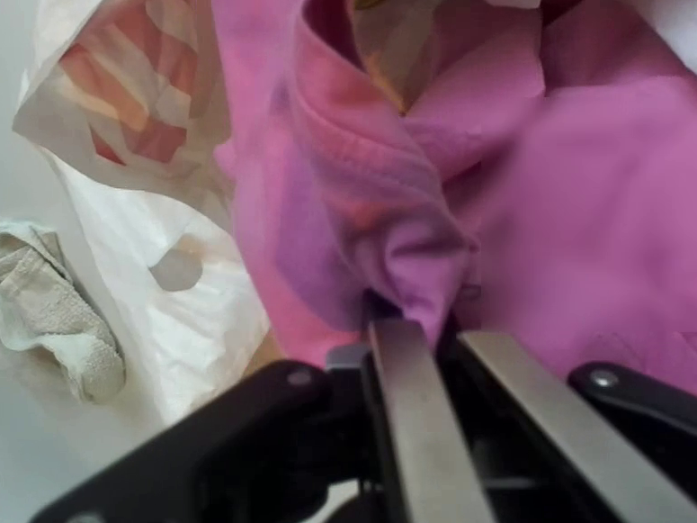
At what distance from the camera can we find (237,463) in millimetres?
97

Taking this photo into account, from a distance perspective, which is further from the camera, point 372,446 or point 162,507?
point 372,446

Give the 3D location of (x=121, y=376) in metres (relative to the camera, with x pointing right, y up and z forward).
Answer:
(-0.232, -0.118, 0.661)

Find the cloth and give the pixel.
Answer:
(642, 210)

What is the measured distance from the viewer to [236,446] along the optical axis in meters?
0.098

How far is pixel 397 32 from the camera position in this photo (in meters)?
0.402

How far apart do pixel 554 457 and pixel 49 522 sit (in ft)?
0.225

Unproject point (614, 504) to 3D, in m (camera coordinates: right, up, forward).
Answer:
(0.032, -0.030, 0.085)

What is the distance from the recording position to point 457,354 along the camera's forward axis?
139 mm

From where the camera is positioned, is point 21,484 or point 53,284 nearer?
point 53,284

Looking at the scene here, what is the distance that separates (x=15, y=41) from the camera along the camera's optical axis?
52.1 centimetres

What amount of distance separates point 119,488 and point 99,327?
0.607 m

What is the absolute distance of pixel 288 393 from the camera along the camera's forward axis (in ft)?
0.370

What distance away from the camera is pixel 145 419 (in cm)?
70.1

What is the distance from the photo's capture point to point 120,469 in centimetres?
9.1

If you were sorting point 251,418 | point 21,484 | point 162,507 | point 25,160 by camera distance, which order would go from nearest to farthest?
point 162,507 < point 251,418 < point 25,160 < point 21,484

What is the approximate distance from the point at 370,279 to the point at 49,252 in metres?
0.568

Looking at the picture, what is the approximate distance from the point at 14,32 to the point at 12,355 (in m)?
0.345
